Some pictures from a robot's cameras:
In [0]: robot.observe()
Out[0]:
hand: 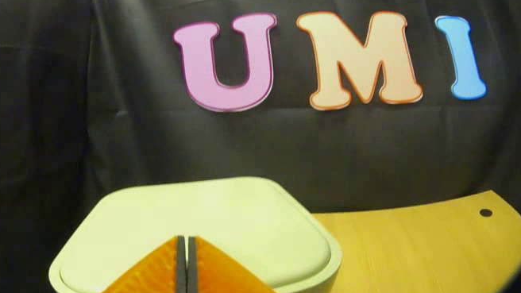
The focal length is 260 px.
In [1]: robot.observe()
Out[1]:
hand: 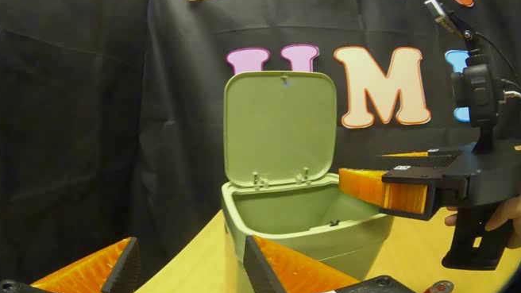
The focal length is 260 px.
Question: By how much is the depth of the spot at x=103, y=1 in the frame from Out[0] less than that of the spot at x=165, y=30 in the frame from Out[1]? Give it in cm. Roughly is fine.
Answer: 20 cm

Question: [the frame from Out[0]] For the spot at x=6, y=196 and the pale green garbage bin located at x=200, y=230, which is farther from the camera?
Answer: The spot at x=6, y=196

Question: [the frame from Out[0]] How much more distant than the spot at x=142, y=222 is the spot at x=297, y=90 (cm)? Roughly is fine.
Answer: Around 46 cm

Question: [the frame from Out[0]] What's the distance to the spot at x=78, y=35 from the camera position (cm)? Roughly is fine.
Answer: Around 58 cm

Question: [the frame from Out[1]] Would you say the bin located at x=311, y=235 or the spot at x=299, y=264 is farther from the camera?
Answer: The bin located at x=311, y=235

